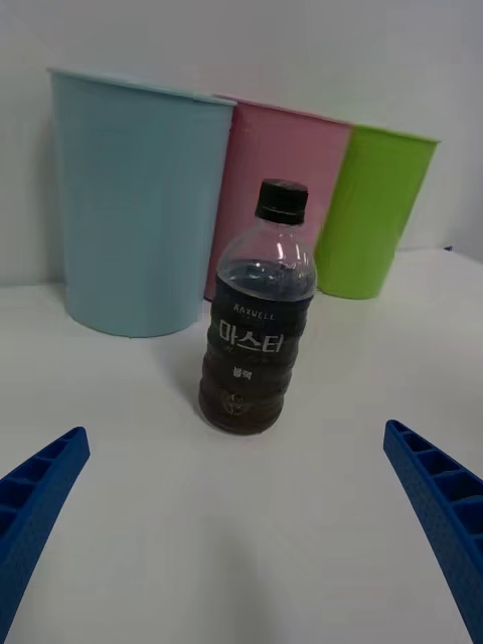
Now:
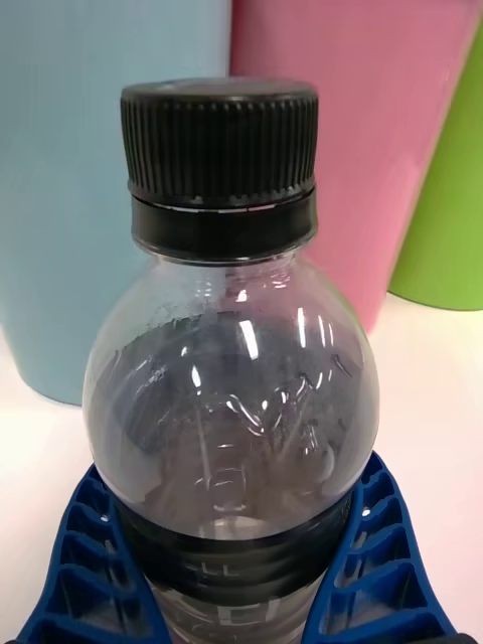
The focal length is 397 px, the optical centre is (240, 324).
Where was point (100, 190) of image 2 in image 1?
[165, 202]
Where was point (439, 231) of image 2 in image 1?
[338, 246]
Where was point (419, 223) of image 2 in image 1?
[326, 240]
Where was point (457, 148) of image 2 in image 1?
[346, 196]
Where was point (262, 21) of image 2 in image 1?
[244, 122]
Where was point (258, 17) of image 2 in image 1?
[241, 120]
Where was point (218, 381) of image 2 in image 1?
[259, 260]
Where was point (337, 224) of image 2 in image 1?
hidden
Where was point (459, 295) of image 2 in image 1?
[351, 288]
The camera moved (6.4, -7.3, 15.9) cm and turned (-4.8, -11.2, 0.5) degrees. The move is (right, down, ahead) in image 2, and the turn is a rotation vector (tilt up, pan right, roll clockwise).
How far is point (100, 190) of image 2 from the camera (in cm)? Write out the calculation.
Match in image 1: (165, 202)
Lens distortion: small
Corrected for the turn = (165, 202) rotated by (4.8, 11.2, -0.5) degrees = (241, 167)
Shift in x = 241 - 100 = 141 px
Pixels from centre = 241 - 240 = 1 px
Depth = (focal length · move right - pixels from centre · move ahead) / shift = (397 · 6.4 - 1 · 15.9) / 141 = (2540.8 - 15.9) / 141 = 2524.9 / 141 = 17.9 cm
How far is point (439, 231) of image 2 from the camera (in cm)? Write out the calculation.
Match in image 1: (338, 246)
Lens distortion: small
Corrected for the turn = (338, 246) rotated by (4.8, 11.2, -0.5) degrees = (428, 202)
Shift in y = 202 - 231 = -29 px
Pixels from centre = 202 - 324 = -122 px
Depth = (focal length · move down - pixels from centre · move ahead) / shift = (397 · (-7.3) - (-122) · 15.9) / (-29) = (-2898.1 - (-1939.8)) / (-29) = -958.3 / (-29) = 33.0 cm
